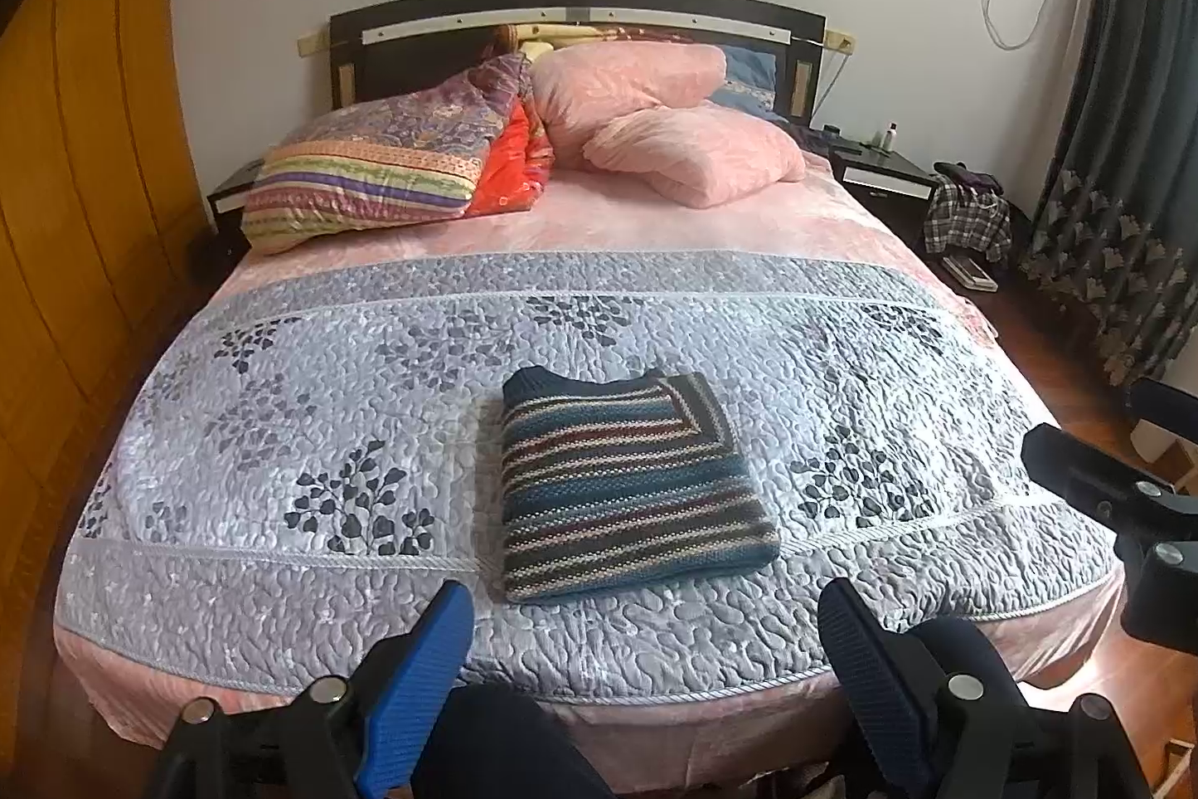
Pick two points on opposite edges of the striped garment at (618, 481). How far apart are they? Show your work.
Physical span: about 24.6 cm
Edges: (502, 485), (749, 478)
Apparent span = sqrt((749 - 502)^2 + (485 - 478)^2) = 247 px
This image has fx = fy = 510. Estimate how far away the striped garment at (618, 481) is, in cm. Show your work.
Distance = focal length * physical span / apparent span = 510 * 24.6 / 247 = 50.8 cm
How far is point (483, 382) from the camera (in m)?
0.650
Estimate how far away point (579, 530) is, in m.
0.464
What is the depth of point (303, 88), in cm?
136.4
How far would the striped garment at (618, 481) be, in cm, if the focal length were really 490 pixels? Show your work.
Distance = focal length * physical span / apparent span = 490 * 24.6 / 247 = 48.8 cm
